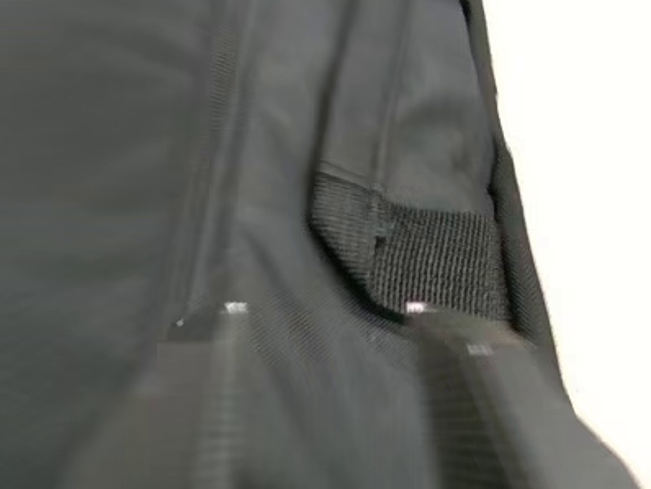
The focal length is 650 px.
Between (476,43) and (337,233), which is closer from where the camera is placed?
(337,233)

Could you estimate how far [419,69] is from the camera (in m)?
0.234

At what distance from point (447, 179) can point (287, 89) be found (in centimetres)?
5.8

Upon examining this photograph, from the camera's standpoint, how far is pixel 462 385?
0.253ft

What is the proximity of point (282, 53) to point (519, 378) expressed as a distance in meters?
0.167

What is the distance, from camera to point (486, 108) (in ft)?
0.797

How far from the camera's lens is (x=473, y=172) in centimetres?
21.7

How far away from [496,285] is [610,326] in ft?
0.123

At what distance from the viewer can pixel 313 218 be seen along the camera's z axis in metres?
0.164

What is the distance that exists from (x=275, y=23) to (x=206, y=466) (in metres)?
0.191

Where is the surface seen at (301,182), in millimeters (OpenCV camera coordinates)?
(-7, -16, 171)

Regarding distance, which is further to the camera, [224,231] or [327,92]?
[327,92]

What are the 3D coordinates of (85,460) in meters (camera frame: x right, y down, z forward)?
(-0.024, 0.021, 0.061)

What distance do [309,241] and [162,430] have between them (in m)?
0.099

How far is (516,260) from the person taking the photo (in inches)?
7.89

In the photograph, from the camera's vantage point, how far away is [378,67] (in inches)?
8.81

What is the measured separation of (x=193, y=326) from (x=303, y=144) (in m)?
0.106

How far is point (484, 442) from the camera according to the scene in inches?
2.77

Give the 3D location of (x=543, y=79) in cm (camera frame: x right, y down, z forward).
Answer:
(9.1, -6.9, 28.2)

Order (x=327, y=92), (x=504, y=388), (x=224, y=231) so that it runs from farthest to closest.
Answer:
(x=327, y=92) > (x=224, y=231) > (x=504, y=388)

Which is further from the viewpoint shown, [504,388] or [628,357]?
[628,357]

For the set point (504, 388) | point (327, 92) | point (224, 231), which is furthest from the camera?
point (327, 92)

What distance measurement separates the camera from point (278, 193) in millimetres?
166
